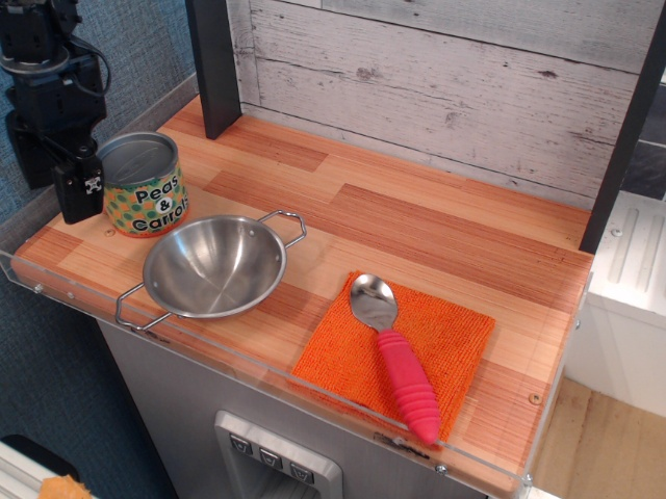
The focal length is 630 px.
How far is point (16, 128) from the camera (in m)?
0.43
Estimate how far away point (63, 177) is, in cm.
39.8
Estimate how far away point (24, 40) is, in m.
0.36
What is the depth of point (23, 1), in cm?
35.5
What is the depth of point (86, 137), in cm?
40.1
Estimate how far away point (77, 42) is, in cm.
40.1
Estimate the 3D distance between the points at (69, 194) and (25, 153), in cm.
6.5
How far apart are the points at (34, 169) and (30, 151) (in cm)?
1.6
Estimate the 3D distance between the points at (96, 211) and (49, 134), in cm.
6.5
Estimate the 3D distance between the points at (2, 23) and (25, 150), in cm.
10.7
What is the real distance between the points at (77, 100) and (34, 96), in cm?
2.8
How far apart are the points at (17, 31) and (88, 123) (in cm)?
7.0
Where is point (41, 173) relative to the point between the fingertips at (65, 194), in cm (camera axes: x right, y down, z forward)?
-2.0, -1.6, 0.6
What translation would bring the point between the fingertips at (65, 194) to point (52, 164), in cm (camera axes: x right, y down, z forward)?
-1.3, -2.3, 0.9
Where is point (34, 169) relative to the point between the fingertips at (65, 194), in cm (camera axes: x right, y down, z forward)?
-2.2, -1.8, 0.1
